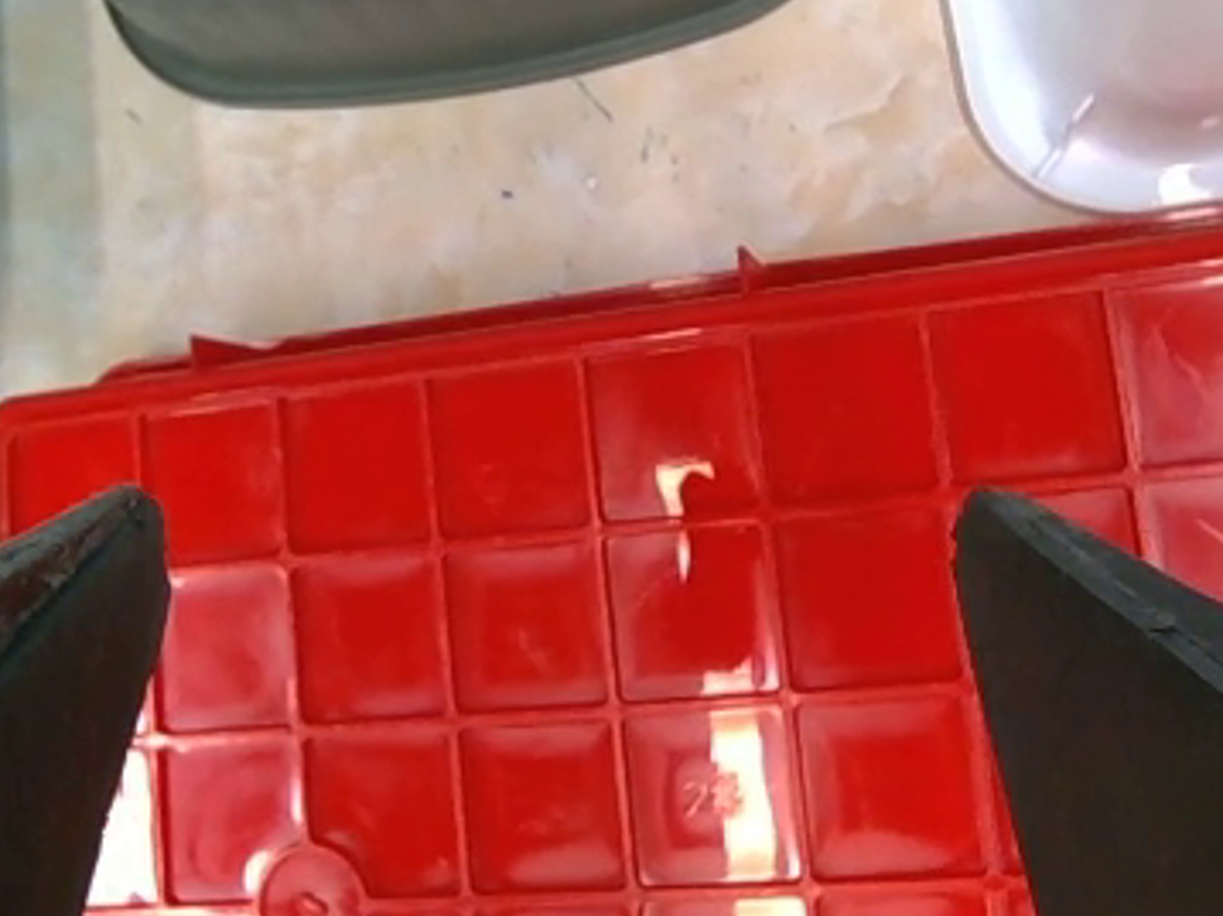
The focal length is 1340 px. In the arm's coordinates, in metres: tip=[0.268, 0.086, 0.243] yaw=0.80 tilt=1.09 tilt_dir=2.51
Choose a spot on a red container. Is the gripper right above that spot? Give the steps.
Red container: pixel (807, 637)
Where the gripper would land: (752, 562)
Error right in the picture ≈ 0.012 m
Error up in the picture ≈ -0.016 m
Picture right, in the arm's axes = (cos(yaw), sin(yaw)) = (cos(0.80), sin(0.80)) = (0.697, 0.717)
Picture up, in the arm's axes = (-sin(yaw), cos(yaw)) = (-0.717, 0.697)
Move = error right × picture right + error up × picture up = 0.012 × (0.697, 0.717) + (-0.016) × (-0.717, 0.697) = (0.020, -0.003) m
Goal = tip + move = (0.268, 0.086) + (0.020, -0.003) = (0.288, 0.083) m
Distance to move = √(0.020² + (-0.003)²) = 0.02022 m
Lined up (within 0.02 m)? 0.02022 ≥ 0.02, so no
